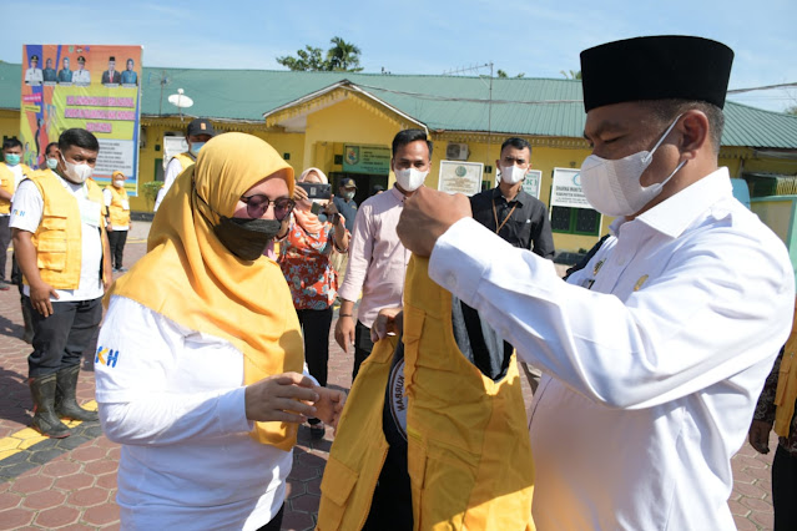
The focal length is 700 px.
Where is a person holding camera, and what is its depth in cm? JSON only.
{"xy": [314, 268], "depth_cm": 342.7}
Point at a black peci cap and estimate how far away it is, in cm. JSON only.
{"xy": [656, 70], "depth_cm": 121.7}
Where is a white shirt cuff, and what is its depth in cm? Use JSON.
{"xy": [464, 257], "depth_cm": 104.0}
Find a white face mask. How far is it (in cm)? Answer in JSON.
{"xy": [621, 181], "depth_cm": 127.1}
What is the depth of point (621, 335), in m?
0.978
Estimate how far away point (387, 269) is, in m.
3.122
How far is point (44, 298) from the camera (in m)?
3.176
